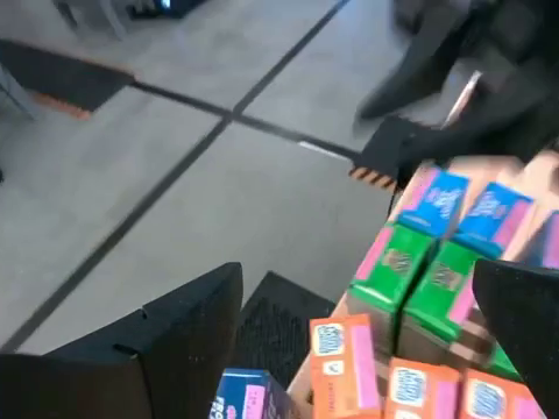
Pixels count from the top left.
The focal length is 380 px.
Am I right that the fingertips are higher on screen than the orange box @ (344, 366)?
yes
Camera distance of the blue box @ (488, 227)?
30.8cm
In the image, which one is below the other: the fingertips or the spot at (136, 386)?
the spot at (136, 386)
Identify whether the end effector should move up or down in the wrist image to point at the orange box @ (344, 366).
down
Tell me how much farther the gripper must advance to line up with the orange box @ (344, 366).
11.0cm
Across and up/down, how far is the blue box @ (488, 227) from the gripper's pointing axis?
right 12.5cm; down 6.1cm
